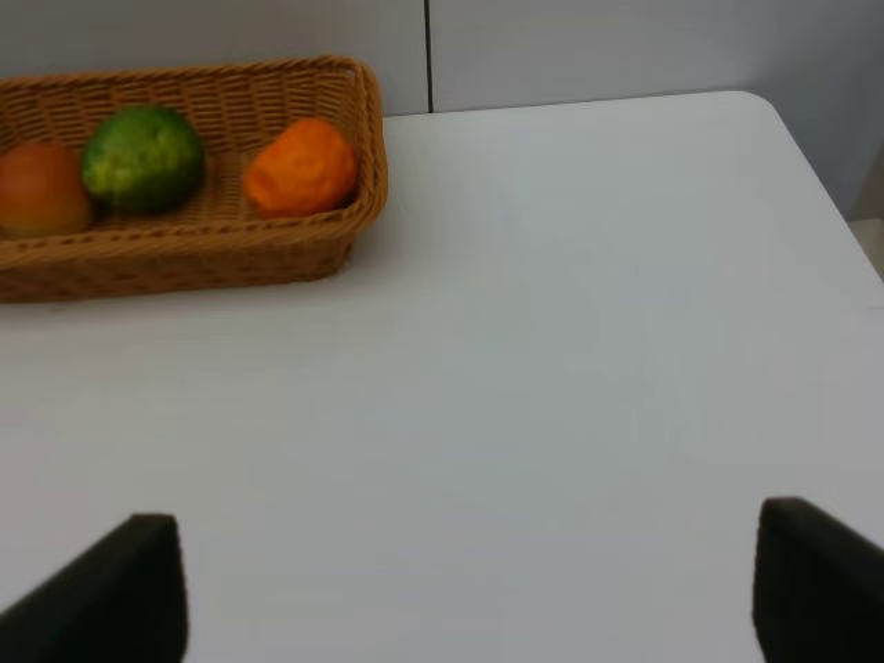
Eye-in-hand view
Check the distance from my fingertips to the orange at (301, 176).
(A) 425mm
(B) 160mm
(C) 261mm
(D) 692mm

(A) 425mm

Is the target, the tan basket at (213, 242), left or right of where the fingers are?
(A) right
(B) left

(B) left

Would a 730mm advance of the TCP along its approach vector fall short of the tan basket?
(A) No
(B) Yes

(A) No

